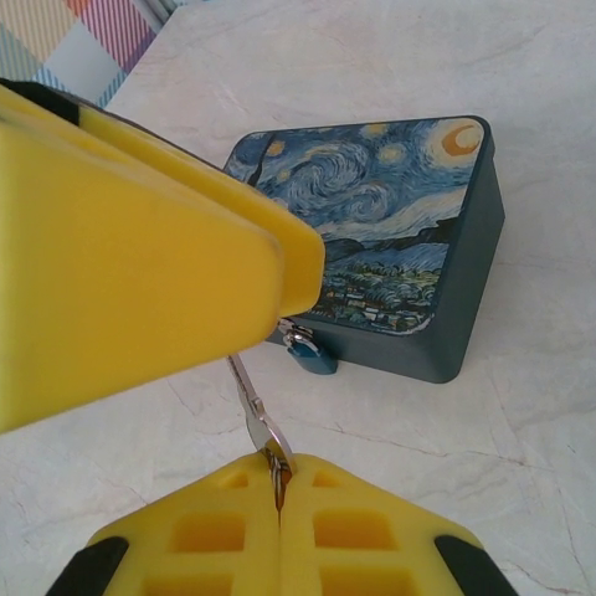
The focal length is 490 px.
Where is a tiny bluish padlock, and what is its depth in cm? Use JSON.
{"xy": [314, 359], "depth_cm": 29.9}
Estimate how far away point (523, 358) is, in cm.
26.0
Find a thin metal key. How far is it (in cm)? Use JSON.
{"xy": [283, 458], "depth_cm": 8.6}
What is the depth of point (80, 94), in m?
0.72
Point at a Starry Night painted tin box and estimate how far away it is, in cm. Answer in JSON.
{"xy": [399, 198], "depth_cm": 25.4}
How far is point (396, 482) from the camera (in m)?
0.26
